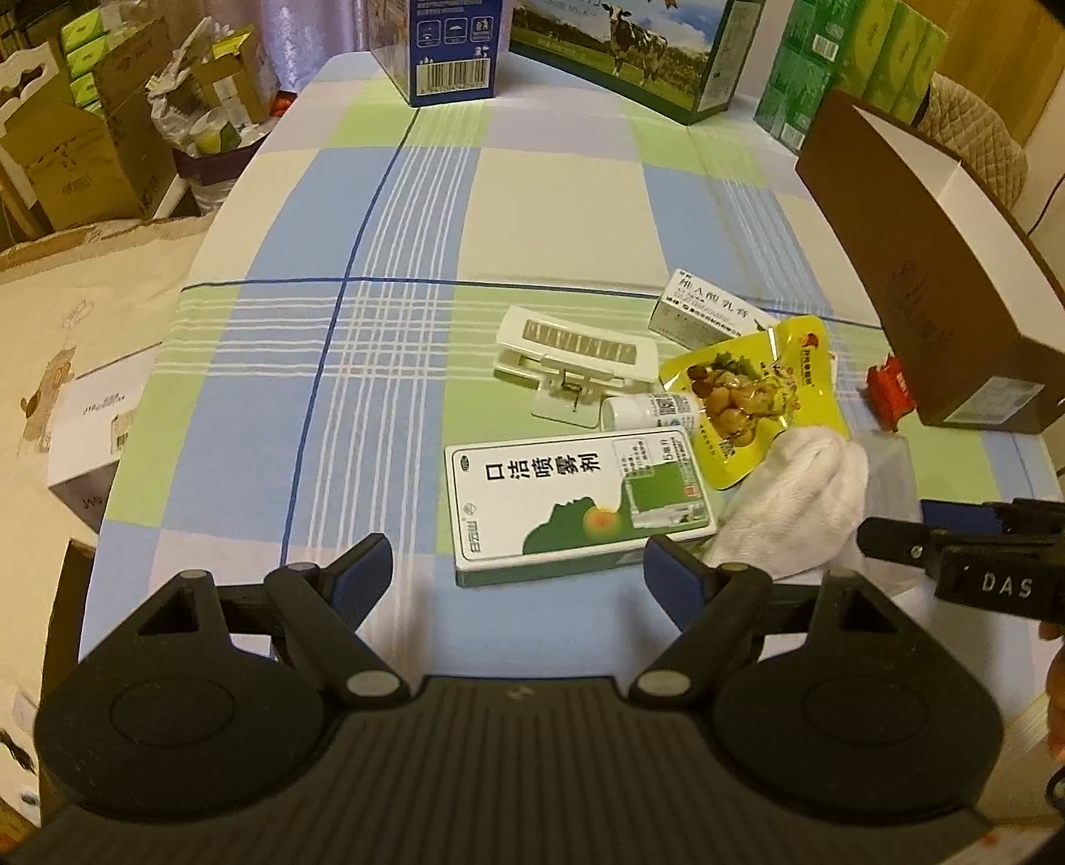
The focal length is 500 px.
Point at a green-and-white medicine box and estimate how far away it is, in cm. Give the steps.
Pixel: (534, 509)
Opposite edges: (574, 436), (588, 569)
Span in pixels = sqrt((588 - 574)^2 + (569 - 436)^2) = 134 px
True span ≈ 5.9 cm
Depth = focal length * true span / span in pixels = 500 * 5.9 / 134 = 22.0 cm
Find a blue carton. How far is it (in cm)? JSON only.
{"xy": [438, 49], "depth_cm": 37.1}
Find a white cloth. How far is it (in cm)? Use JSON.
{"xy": [797, 509], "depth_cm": 17.9}
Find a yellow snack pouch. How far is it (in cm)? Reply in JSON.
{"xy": [767, 382], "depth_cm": 25.6}
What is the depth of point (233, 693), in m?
0.051
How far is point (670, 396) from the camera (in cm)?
24.6
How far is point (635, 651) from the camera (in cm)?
20.4
